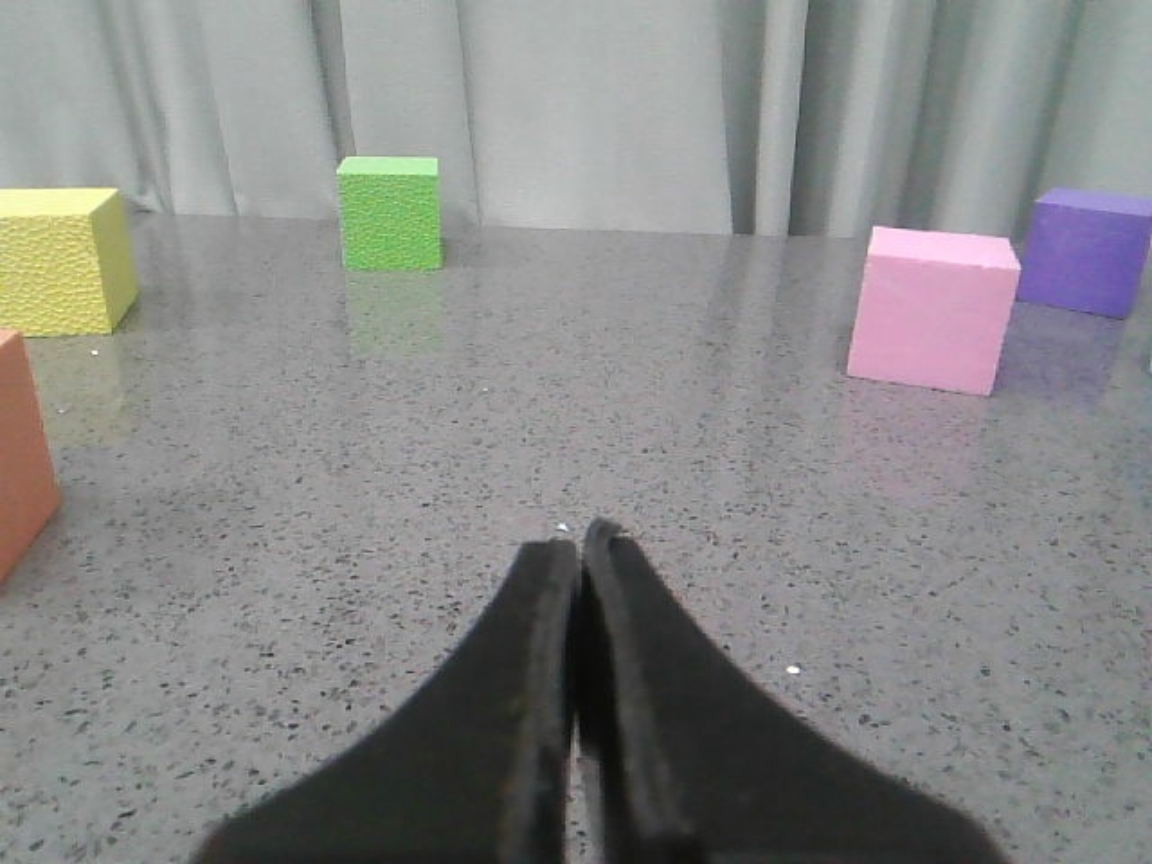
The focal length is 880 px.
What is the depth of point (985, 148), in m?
0.664
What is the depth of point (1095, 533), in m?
0.296
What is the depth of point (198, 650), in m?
0.230
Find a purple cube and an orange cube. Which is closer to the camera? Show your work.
Purple cube: pixel (1089, 249), depth ~ 50.8 cm
Orange cube: pixel (20, 452), depth ~ 26.7 cm
Depths: 26.7 < 50.8
Closer: orange cube
